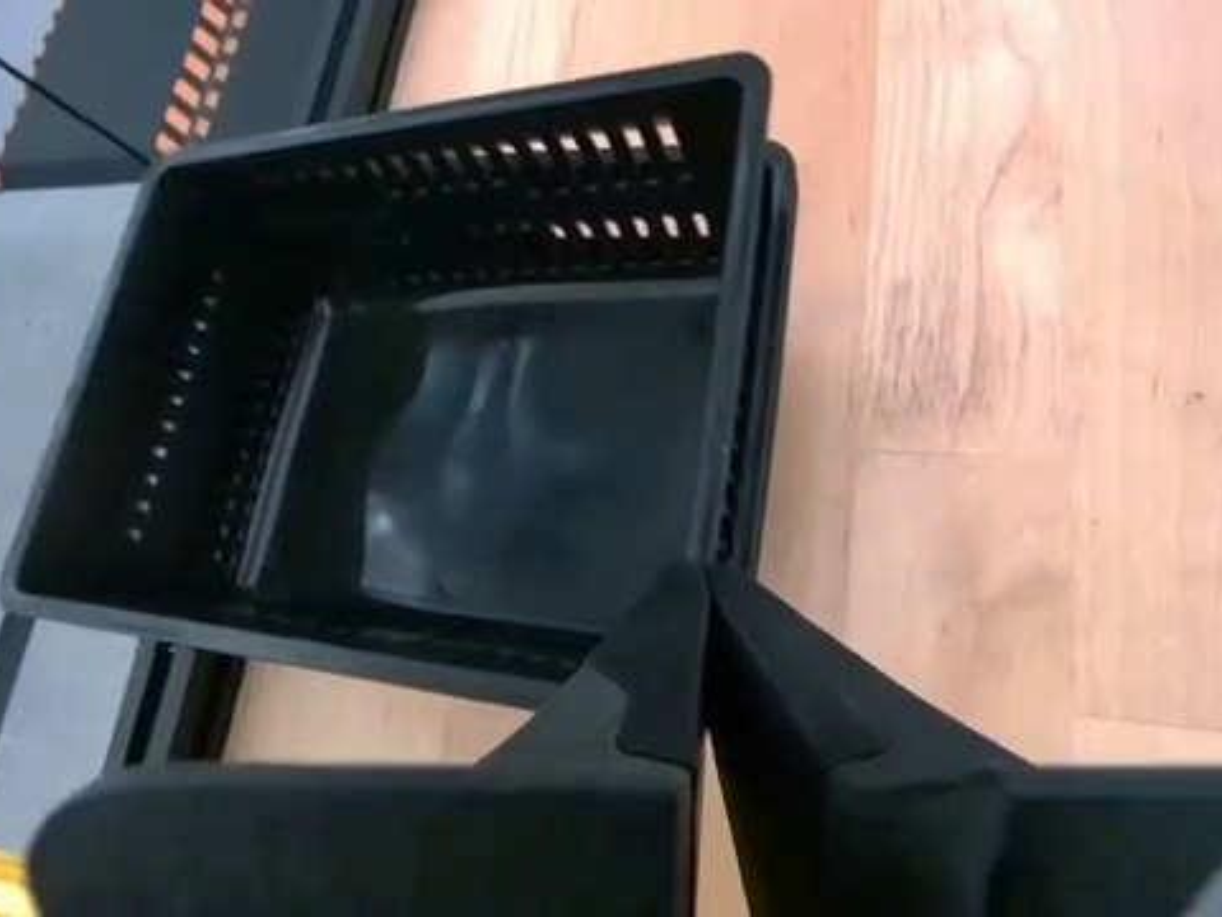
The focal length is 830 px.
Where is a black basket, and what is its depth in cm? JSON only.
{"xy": [416, 424], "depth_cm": 21.9}
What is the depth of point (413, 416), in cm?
22.0
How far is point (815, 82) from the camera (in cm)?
23.3
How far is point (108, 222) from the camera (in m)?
1.551
